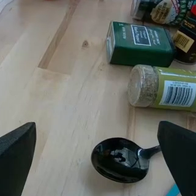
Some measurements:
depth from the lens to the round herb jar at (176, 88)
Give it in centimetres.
About 19.4 centimetres.
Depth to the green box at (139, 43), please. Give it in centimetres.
Roughly 24.7 centimetres from the viewpoint.
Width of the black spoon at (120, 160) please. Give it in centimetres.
About 3.8 centimetres across.
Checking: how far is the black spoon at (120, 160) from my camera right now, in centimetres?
15.8 centimetres.
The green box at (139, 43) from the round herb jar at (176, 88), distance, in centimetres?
It comes to 8.1 centimetres.
